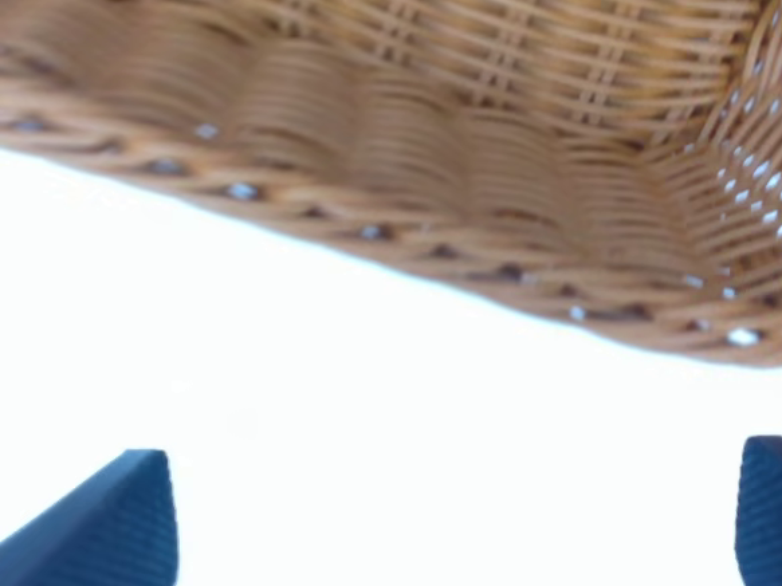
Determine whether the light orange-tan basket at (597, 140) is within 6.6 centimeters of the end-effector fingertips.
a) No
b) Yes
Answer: a) No
